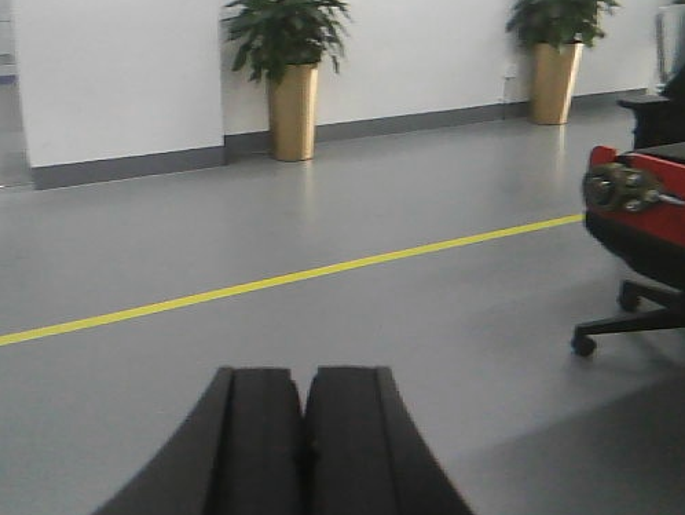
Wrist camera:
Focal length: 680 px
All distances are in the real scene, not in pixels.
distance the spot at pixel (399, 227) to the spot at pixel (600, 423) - 1.33m.
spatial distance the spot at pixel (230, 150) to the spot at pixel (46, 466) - 2.60m.
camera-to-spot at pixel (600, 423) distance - 1.69m.
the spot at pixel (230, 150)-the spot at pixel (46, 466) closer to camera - The spot at pixel (46, 466).
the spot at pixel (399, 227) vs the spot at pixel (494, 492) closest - The spot at pixel (494, 492).
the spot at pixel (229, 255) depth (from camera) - 2.57m.
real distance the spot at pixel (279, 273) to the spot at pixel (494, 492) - 1.18m.
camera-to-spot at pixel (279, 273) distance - 2.43m.
